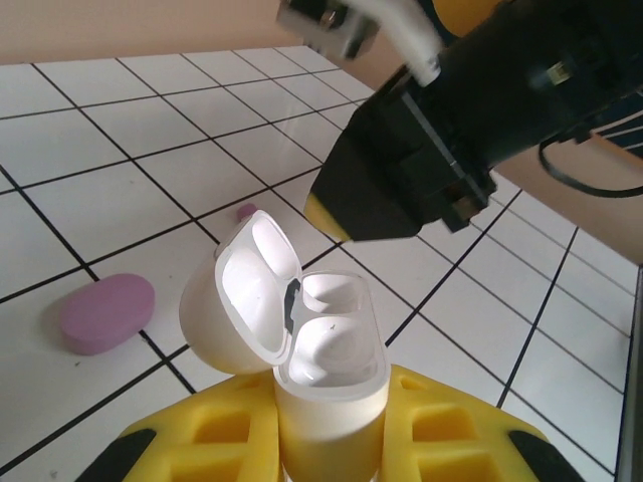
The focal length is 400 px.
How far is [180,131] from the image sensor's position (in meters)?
0.454

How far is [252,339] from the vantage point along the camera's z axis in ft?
0.212

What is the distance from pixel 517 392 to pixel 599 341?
0.159 meters

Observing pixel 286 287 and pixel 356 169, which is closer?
pixel 286 287

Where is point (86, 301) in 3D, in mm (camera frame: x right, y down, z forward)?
(-148, 37, 252)

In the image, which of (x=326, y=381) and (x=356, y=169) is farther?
(x=356, y=169)

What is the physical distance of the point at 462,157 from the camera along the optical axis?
0.541 ft

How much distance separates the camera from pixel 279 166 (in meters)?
0.469

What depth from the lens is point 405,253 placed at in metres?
0.430

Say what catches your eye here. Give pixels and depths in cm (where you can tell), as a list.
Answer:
- pale purple earbud [246, 211]
- closed purple case [105, 314]: 25.0 cm
- white charging case [327, 373]: 7.3 cm

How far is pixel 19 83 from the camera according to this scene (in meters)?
0.420

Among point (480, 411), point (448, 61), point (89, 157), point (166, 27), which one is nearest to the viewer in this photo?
point (480, 411)

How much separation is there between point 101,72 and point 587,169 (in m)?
0.722

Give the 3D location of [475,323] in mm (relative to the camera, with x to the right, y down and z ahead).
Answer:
(153, 79, 387)

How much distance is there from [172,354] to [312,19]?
22.3cm

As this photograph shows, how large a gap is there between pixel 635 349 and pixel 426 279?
0.260 metres

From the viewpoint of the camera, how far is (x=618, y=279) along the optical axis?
54.0 cm

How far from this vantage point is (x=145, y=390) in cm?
24.9
